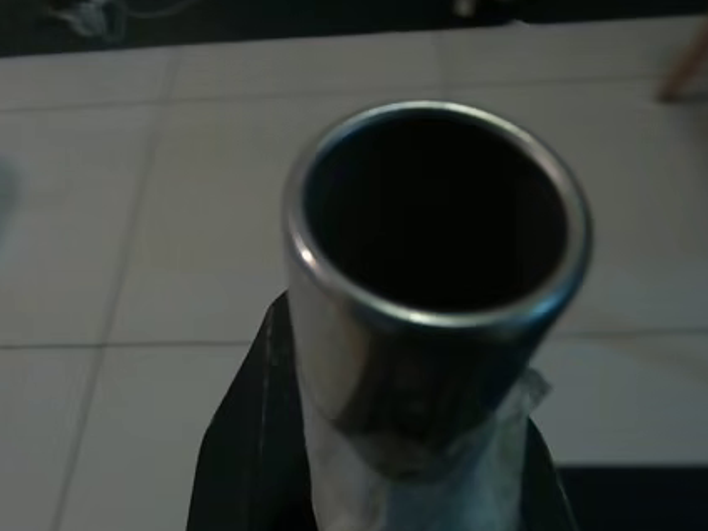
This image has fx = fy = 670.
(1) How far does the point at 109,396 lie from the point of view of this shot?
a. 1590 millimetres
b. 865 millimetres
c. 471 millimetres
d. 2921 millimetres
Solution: b. 865 millimetres
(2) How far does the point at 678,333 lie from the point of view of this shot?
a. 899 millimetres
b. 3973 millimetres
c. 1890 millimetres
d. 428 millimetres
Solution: a. 899 millimetres
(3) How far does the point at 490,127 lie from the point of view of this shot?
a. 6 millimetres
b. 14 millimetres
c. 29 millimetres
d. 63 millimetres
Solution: d. 63 millimetres
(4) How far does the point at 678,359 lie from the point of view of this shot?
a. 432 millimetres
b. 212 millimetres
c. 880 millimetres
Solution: c. 880 millimetres
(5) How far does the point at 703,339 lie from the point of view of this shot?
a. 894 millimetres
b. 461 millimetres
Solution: a. 894 millimetres
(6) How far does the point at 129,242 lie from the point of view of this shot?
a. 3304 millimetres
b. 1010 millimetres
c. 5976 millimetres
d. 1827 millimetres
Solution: b. 1010 millimetres
